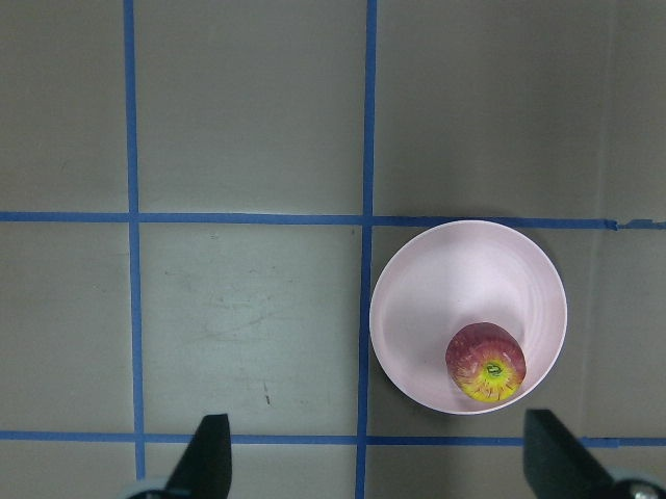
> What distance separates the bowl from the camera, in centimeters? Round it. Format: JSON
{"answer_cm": 50}
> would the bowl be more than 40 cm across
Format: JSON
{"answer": false}
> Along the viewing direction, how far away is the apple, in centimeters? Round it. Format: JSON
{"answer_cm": 44}
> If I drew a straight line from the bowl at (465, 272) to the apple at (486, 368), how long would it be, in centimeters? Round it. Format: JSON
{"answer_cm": 10}
